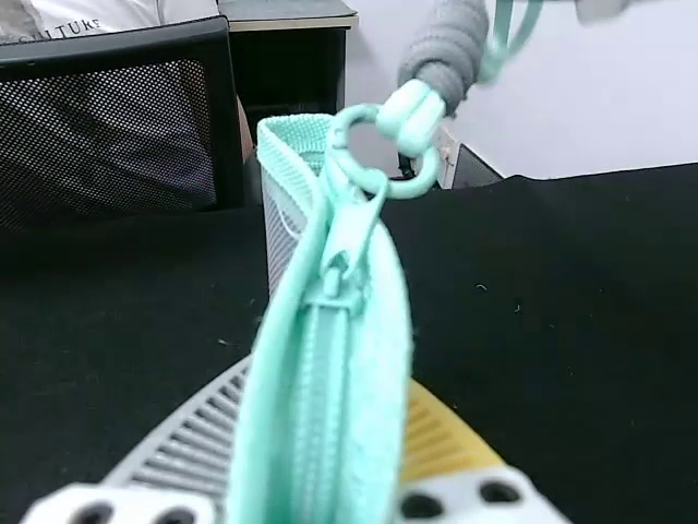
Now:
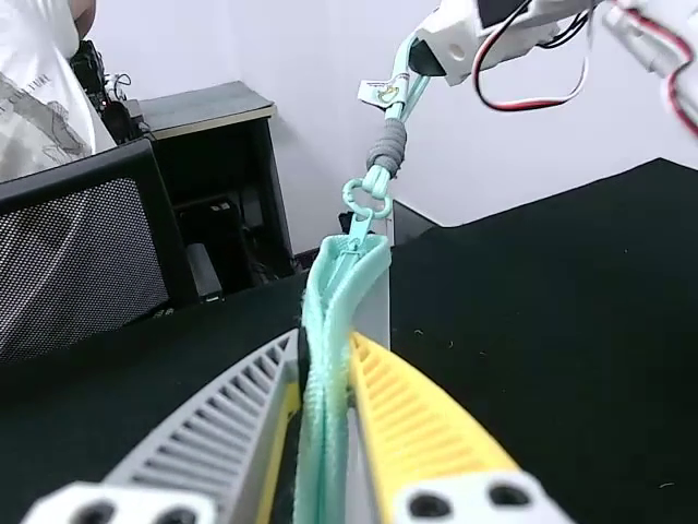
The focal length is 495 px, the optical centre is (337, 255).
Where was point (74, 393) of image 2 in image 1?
[109, 278]
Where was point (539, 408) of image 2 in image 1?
[608, 401]
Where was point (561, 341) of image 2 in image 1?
[645, 331]
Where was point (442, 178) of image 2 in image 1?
[521, 128]
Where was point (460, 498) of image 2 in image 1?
on the gripper
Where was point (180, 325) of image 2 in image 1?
[226, 230]
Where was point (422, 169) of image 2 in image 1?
[501, 115]
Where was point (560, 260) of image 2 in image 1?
[657, 240]
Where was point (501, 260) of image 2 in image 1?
[588, 227]
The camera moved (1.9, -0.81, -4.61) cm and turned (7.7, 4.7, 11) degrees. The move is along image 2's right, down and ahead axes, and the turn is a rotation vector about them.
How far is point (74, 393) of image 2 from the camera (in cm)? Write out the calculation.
Same point in image 1: (109, 278)
Lens distortion: small
Without the rotation = (109, 278) rotated by (-7.7, -4.7, -11) degrees = (68, 398)
Parallax in x = 68 − 74 = -6 px, too small to triangulate
Depth by eye ≈ 45.1 cm
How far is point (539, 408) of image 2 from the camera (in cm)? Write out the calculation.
Same point in image 1: (608, 401)
Lens distortion: small
Without the rotation = (608, 401) rotated by (-7.7, -4.7, -11) degrees = (596, 416)
Parallax in x = 596 − 539 = 57 px
Pixels from centre = 596 − 337 = 259 px
Depth = (focal length × move right − pixels from centre × move ahead) ÷ parallax = (495 × 1.9 − 259 × (-4.61)) ÷ 57 = (940.5 − (-1193.99)) ÷ 57 = 2134.49 ÷ 57 = 37.4 cm
